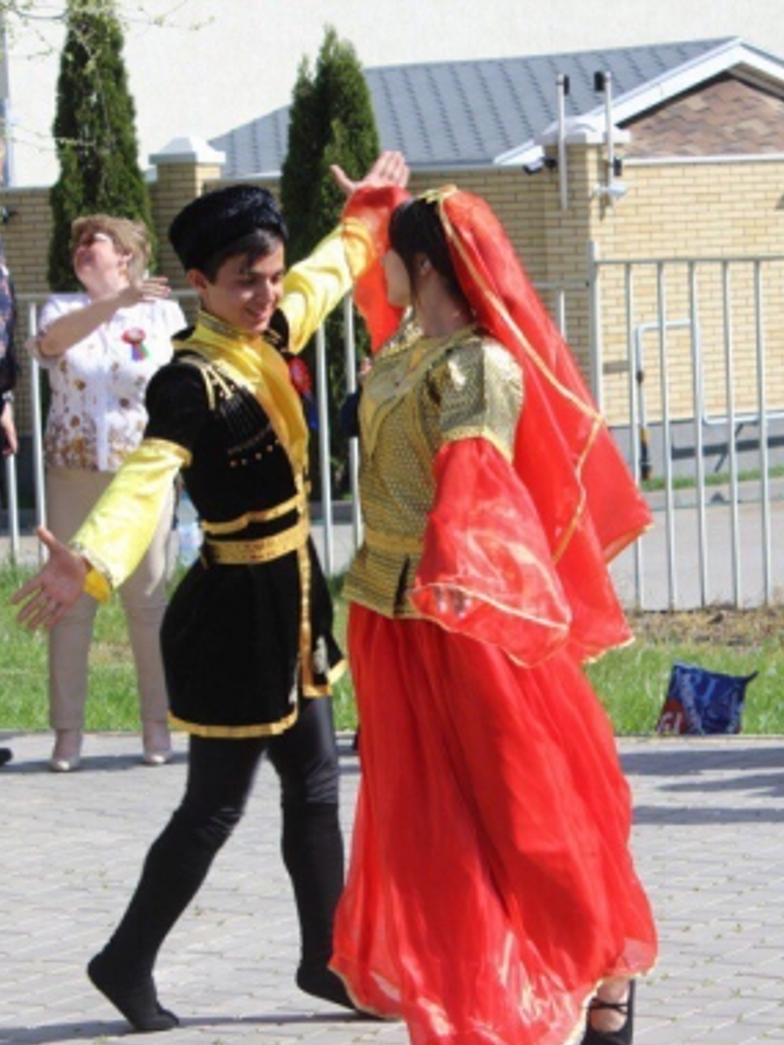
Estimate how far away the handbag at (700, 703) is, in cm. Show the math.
Endpoints: (658, 733), (757, 672)
Real size ≈ 43.4 cm
Apparent size = √((757 − 658)² + (733 − 672)²) = 116 px
Focal length ≈ 2580 px
Depth = focal length × real size / apparent size = 2580 × 43.4 / 116 = 965.3 cm
